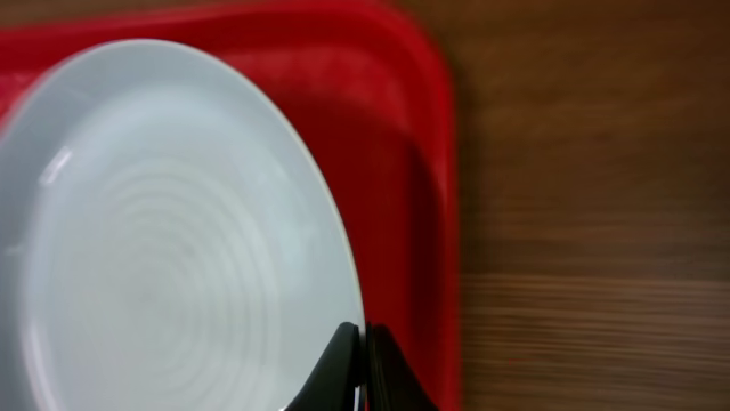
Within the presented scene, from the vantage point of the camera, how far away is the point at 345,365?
0.067 metres

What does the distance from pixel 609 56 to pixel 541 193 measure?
5.7 cm

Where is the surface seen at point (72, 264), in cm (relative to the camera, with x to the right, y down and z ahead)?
(-12.0, 2.5, 15.2)

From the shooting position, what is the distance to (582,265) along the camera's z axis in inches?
5.25

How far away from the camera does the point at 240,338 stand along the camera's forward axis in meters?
0.134

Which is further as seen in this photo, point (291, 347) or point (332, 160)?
point (332, 160)

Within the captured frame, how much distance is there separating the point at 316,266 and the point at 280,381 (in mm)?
43

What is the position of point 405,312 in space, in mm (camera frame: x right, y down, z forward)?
(17, 41, 139)

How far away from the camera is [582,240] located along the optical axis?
13.4 centimetres

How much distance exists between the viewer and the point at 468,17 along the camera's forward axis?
14.6 centimetres

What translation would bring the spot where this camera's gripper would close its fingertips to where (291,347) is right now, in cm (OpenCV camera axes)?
(-2.4, 1.4, 3.1)

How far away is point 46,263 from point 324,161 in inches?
5.01

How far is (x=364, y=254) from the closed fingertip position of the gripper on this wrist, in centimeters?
5.1

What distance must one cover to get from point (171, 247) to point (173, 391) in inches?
2.17

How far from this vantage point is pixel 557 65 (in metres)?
0.139

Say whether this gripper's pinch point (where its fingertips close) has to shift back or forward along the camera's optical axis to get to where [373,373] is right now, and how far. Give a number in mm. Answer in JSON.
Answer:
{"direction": "back", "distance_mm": 28}

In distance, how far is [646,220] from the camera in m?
0.131

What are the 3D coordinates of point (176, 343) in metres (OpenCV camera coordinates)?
(-0.071, 0.053, 0.141)

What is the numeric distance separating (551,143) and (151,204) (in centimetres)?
15.4

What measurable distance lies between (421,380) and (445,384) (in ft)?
0.035

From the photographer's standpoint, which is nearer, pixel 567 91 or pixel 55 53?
pixel 567 91

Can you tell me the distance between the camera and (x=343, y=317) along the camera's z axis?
0.383 feet

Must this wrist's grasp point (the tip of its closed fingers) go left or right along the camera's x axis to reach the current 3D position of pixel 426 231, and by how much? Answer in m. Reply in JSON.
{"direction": "right", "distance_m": 0.024}

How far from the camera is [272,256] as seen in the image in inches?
5.08

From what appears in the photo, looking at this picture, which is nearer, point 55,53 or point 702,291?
point 702,291
